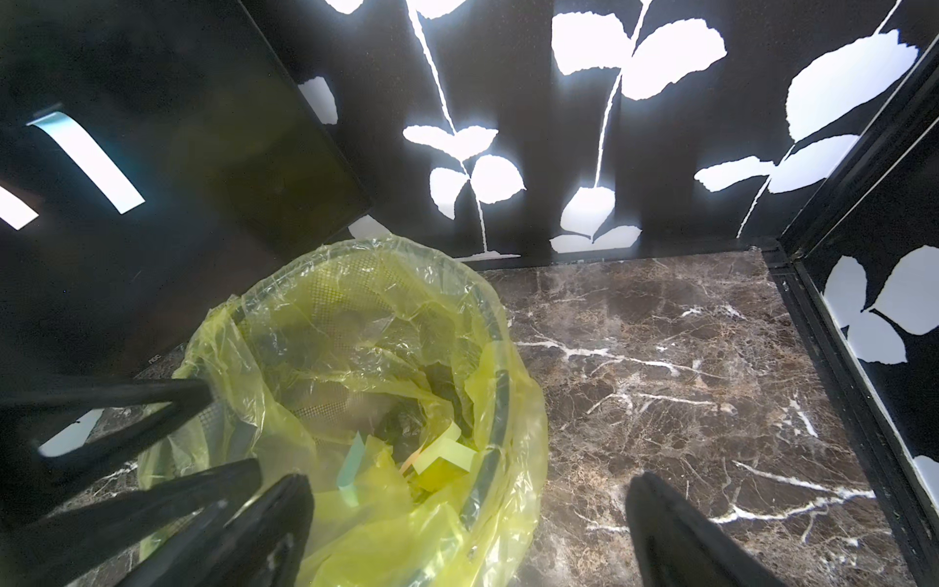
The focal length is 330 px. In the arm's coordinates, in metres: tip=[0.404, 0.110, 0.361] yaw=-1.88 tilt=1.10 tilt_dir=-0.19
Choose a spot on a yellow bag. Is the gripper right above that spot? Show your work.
Yellow bag: pixel (367, 343)
Going straight down, the gripper lands at: (508, 519)
Error right in the image ≈ -0.150 m
Error up in the image ≈ 0.155 m
Image right, in the arm's axes = (cos(yaw), sin(yaw)) = (cos(-1.88), sin(-1.88)) = (-0.304, -0.953)
Image up, in the arm's axes = (-sin(yaw), cos(yaw)) = (0.953, -0.304)
Move = error right × image right + error up × image up = -0.150 × (-0.304, -0.953) + 0.155 × (0.953, -0.304) = (0.193, 0.096) m
New position = tip + move = (0.404, 0.110) + (0.193, 0.096) = (0.597, 0.206) m
Length of the move = √(0.193² + 0.096²) = 0.216 m
Lined up (within 0.02 m)? 0.216 ≥ 0.02, so no
